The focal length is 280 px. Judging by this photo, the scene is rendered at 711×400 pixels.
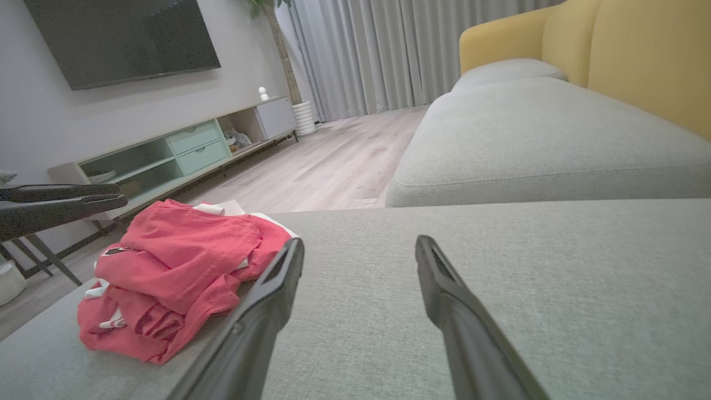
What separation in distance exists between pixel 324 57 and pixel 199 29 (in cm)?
165.1

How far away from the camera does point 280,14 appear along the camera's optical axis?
11.283 feet

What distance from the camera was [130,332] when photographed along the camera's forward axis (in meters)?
0.21

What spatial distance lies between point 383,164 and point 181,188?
1.74 metres

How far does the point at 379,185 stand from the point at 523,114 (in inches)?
33.76

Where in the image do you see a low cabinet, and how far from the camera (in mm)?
[181, 155], 1968 mm

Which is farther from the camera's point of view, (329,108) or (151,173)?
(329,108)

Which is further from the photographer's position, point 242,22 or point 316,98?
point 316,98

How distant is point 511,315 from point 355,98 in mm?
3878

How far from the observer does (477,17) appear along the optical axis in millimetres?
2936

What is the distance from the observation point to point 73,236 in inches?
64.56

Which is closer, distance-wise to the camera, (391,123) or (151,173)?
(151,173)

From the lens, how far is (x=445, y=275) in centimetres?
8.5

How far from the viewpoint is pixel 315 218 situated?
412mm

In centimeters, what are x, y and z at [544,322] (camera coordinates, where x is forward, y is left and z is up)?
(16.1, -11.5, -7.4)

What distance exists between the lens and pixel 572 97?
2.411 feet

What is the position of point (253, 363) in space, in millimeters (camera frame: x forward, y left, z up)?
(62, 24, -39)

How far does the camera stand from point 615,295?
0.17 metres
